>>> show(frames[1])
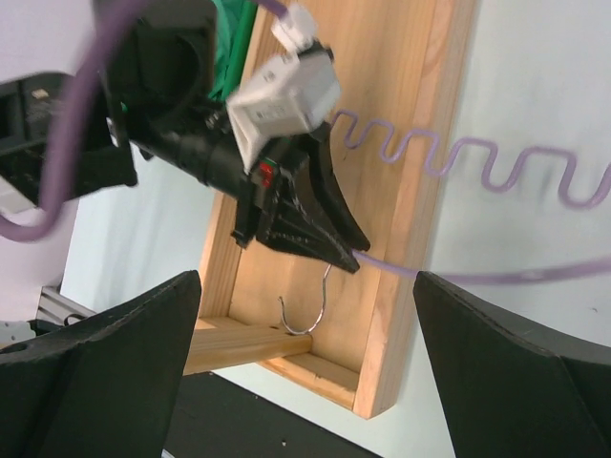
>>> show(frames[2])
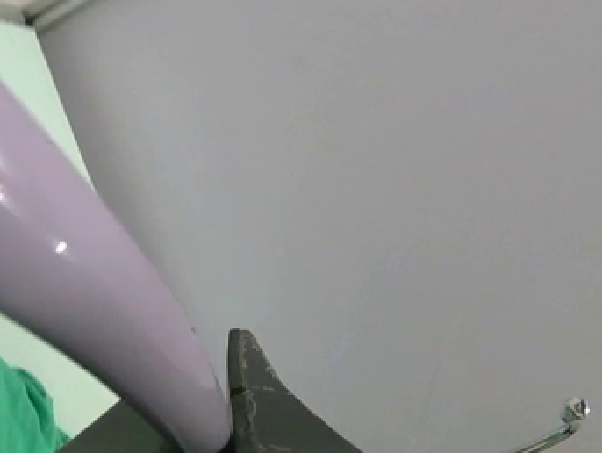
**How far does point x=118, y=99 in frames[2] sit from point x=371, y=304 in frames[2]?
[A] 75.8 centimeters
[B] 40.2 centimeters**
B

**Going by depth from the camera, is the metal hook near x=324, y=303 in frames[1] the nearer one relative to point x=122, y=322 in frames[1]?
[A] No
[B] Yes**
A

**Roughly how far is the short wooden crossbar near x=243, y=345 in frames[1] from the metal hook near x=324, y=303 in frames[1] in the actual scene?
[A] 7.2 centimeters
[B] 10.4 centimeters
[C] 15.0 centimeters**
B

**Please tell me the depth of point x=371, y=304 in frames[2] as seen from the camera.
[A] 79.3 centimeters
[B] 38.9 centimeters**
A

